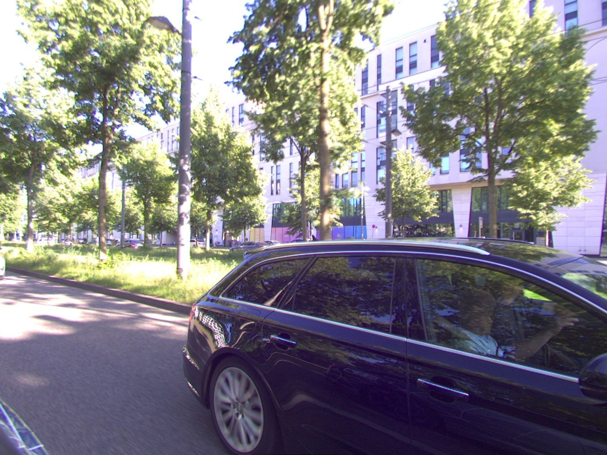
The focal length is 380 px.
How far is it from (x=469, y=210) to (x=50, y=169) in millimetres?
37110

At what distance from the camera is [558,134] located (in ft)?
46.3

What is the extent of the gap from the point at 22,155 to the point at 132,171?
1378cm

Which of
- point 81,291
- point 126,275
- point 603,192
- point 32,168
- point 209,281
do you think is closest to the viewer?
point 209,281

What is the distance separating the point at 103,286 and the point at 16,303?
1.99 m

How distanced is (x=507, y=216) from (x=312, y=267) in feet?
92.3

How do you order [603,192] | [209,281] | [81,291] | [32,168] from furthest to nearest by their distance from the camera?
[603,192]
[32,168]
[81,291]
[209,281]

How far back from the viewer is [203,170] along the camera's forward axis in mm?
28165

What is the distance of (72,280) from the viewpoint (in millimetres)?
11749

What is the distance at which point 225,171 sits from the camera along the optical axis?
99.2 feet

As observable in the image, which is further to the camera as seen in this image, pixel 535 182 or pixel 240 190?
pixel 240 190

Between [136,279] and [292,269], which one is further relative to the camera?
[292,269]

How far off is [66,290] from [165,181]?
2025 centimetres

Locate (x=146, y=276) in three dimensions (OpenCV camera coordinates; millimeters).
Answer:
(-4495, 1376, 10859)

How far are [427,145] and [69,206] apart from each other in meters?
44.3

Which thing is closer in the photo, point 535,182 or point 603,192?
point 535,182

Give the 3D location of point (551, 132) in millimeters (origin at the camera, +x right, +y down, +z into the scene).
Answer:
(9382, -3506, 14257)

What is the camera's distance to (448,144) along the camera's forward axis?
17431mm

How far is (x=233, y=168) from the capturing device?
31300mm

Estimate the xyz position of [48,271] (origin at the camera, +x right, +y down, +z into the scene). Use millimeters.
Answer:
(-9351, 1564, 13920)

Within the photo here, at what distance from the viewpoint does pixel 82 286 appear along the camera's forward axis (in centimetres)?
1073

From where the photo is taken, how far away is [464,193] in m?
40.2

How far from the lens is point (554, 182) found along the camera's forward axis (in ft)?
79.2
